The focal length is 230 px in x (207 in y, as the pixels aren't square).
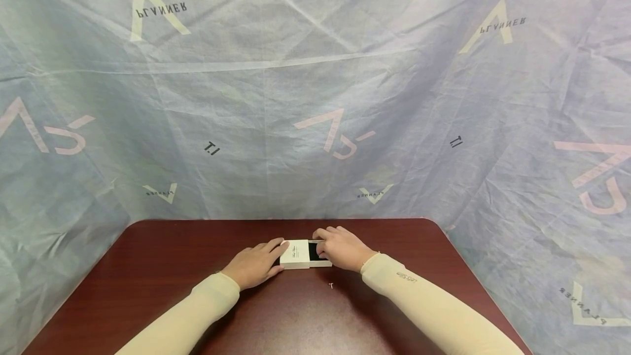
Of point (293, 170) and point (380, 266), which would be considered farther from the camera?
point (293, 170)

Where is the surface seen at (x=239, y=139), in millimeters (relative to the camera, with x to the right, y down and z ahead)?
(-170, -94, 525)

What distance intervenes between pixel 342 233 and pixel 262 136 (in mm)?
323

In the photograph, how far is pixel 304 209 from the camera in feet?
2.450

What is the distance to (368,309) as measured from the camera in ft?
1.938

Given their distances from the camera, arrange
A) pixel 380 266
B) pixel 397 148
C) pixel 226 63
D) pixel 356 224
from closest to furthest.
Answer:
pixel 226 63 < pixel 380 266 < pixel 397 148 < pixel 356 224

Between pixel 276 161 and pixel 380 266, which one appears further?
pixel 276 161

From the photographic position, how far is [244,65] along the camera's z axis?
1.391 ft

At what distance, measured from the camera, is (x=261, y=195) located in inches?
25.96

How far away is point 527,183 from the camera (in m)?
0.545

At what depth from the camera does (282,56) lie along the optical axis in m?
0.419

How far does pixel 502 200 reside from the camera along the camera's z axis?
0.602m

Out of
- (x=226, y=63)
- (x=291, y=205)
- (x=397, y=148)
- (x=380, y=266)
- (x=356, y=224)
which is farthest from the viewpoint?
(x=356, y=224)

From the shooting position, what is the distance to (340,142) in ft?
1.805

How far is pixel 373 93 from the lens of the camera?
47.6cm

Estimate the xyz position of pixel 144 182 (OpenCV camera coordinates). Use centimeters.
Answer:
(-48.4, 1.8, 66.6)

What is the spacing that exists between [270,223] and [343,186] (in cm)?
27.9

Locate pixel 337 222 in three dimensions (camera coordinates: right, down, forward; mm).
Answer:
(79, 172, 805)

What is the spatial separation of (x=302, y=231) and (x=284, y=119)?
0.415 metres

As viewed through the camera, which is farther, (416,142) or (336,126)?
(416,142)

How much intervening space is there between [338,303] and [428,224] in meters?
0.460

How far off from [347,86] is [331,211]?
0.447m

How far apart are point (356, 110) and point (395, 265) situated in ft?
1.195
